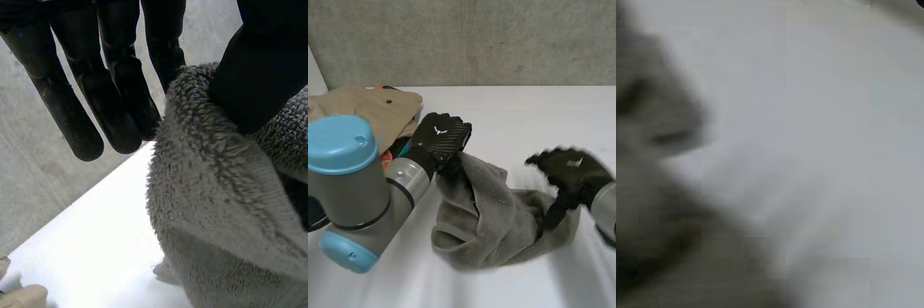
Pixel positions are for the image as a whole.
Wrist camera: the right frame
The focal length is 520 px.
**Question:** When you look at this photo, can you tell me which of the two, the spot at (707, 219) or the spot at (699, 86), is positioned farther away from the camera that took it?
**Answer:** spot at (699, 86)

**Question:** From the camera, how far is the spot at (794, 286) in cm? Digits only.
**Answer:** 28.0

**Question:** How far off is the spot at (920, 213) from whoever took this picture in cm? Digits only.
**Answer:** 37.8

**Question:** How far from the camera would you say the spot at (806, 179) is in cm? Digits only.
**Answer:** 35.8

**Question:** Looking at this photo, what's the depth of the spot at (698, 20) in cm? Digits only.
**Answer:** 49.3

**Question:** How far do you reckon the spot at (762, 189) is from the spot at (707, 219) in cm? Digits only.
**Answer:** 5.3

**Question:** From this vantage point, how far off is the spot at (762, 189) in cm? Digits only.
**Answer:** 33.4

